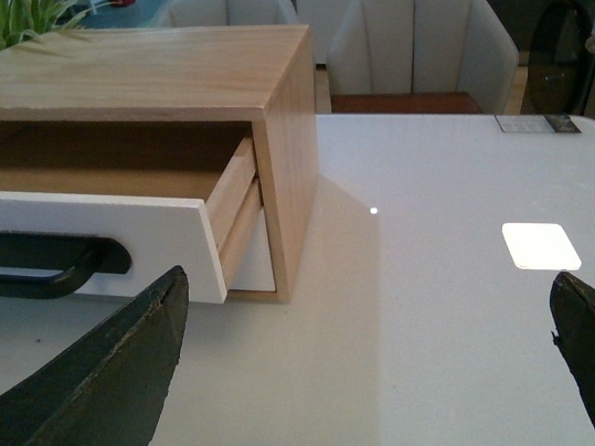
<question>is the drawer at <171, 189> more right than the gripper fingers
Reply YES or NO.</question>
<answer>NO</answer>
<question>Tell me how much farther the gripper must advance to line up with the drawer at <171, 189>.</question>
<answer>260 millimetres</answer>
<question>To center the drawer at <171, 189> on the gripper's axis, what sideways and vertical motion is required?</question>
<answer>left 152 millimetres / down 128 millimetres</answer>
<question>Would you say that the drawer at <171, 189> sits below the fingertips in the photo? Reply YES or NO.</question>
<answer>NO</answer>
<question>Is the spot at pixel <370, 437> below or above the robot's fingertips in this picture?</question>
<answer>below</answer>
